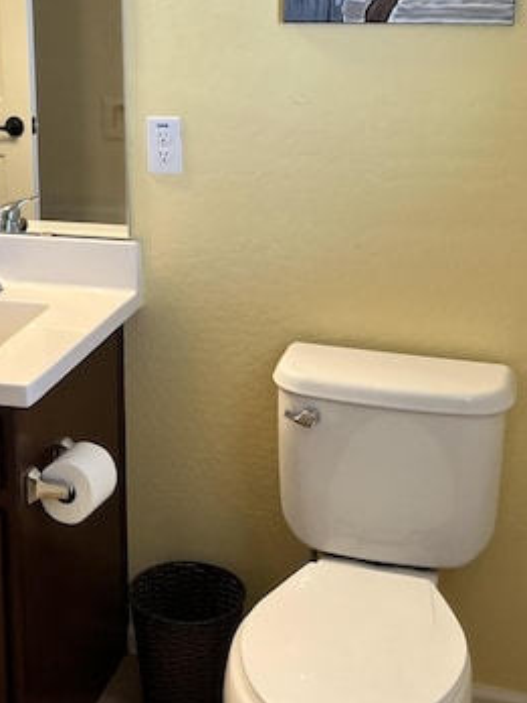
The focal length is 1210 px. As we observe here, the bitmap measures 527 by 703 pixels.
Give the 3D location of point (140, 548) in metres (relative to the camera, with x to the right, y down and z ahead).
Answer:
(-0.28, 0.43, 2.75)

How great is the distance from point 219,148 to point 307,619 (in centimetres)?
91

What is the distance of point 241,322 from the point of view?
252 centimetres

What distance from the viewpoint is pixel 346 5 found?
7.40 feet

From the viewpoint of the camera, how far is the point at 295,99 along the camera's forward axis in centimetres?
234

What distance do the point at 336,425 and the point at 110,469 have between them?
431 mm

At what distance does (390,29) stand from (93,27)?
1.97 feet

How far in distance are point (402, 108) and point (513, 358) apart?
53 cm

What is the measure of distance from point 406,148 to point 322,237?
248 millimetres

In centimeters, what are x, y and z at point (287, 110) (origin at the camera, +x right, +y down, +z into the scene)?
(5, -47, 235)

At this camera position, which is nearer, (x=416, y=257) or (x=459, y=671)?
(x=459, y=671)

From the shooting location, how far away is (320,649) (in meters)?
2.04

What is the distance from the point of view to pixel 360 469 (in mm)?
2335

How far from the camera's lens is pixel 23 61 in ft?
7.98

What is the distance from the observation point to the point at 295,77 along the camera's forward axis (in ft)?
7.65

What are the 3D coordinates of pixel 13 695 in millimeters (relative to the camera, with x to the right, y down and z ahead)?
(-456, 614, 2264)

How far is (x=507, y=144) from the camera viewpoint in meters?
2.28

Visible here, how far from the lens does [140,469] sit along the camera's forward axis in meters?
2.69

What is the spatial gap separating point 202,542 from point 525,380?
78cm

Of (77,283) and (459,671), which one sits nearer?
(459,671)

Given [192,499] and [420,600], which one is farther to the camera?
[192,499]
